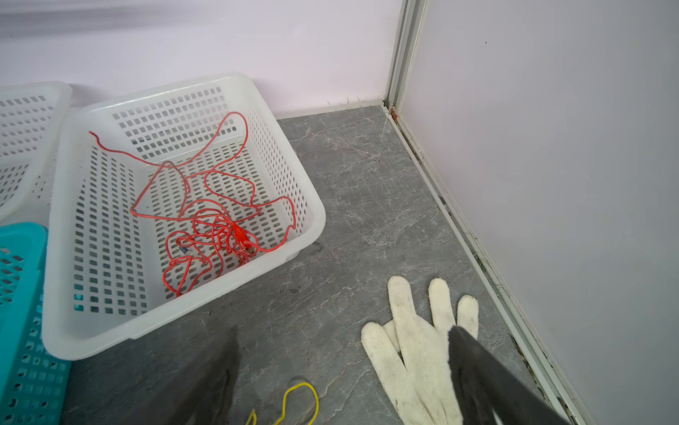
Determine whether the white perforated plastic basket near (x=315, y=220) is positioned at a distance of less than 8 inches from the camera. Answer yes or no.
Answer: No
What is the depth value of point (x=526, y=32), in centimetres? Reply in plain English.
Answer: From the viewpoint of this photo, point (x=526, y=32) is 29 centimetres away.
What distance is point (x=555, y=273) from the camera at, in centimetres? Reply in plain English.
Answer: In camera coordinates, point (x=555, y=273) has a depth of 31 centimetres.
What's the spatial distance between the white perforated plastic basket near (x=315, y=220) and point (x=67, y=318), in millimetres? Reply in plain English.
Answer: The actual distance between the white perforated plastic basket near (x=315, y=220) and point (x=67, y=318) is close to 233 millimetres.
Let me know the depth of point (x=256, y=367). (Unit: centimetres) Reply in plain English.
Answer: The distance between the lens and point (x=256, y=367) is 28 centimetres.
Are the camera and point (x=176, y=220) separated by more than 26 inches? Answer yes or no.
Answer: No
